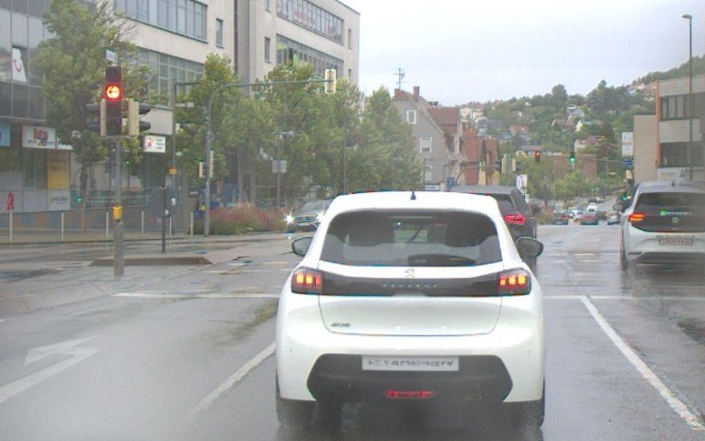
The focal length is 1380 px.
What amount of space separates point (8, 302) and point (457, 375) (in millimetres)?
9845

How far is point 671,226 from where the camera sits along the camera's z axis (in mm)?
22974

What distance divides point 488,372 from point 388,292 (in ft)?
2.38

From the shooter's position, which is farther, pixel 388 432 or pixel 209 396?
pixel 209 396

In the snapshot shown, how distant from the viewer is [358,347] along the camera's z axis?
26.0 ft

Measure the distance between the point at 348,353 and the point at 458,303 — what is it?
2.26ft

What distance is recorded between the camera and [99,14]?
5856 cm

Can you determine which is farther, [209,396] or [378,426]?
[209,396]

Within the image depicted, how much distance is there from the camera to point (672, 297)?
22943mm

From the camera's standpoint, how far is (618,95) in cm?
794

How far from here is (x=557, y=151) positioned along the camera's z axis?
7.96m

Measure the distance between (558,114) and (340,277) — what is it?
61.2 inches

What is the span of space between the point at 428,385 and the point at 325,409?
754 mm

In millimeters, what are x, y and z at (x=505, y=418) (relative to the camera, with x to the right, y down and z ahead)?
(867, 1066, 7792)

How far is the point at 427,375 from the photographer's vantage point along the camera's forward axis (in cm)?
795

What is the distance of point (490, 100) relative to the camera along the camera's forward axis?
319 inches

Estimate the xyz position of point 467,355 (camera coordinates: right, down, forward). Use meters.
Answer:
(0.66, 0.73, 7.88)

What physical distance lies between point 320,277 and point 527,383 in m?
1.34

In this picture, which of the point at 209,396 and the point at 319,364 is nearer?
the point at 319,364

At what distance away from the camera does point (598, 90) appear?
7.88 meters

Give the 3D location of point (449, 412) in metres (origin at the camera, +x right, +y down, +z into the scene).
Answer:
(0.58, 1.09, 8.24)
